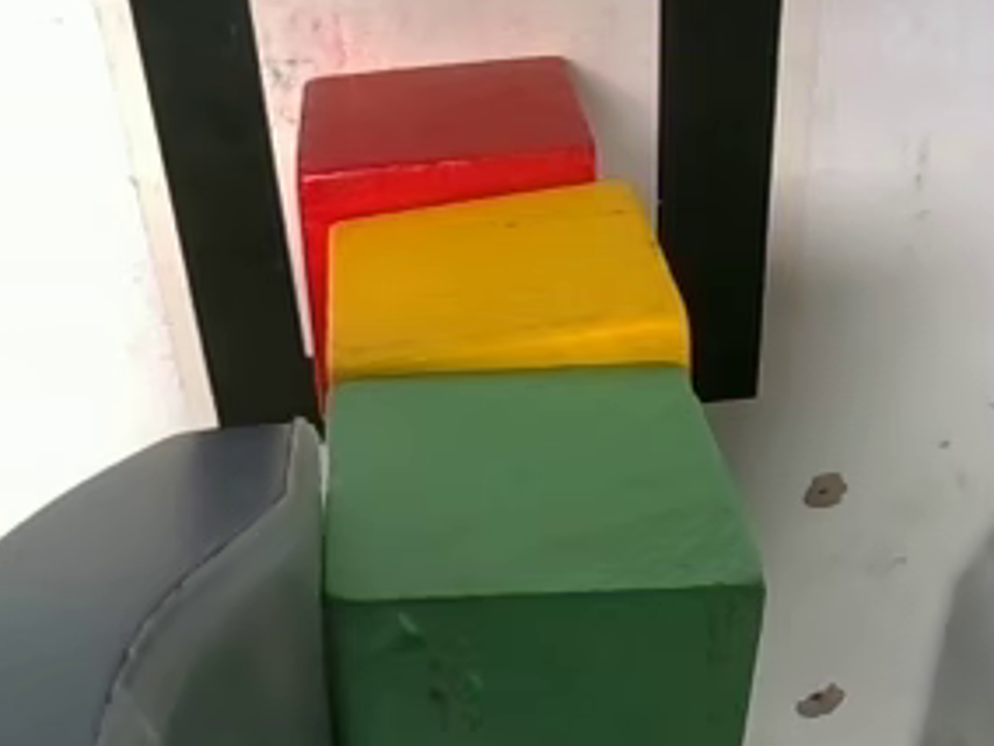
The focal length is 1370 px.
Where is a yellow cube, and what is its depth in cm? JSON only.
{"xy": [544, 281], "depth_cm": 15.9}
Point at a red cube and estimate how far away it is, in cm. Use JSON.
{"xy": [397, 141], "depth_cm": 18.8}
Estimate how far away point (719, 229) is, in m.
0.226
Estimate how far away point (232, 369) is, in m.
0.245
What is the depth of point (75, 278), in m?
0.235
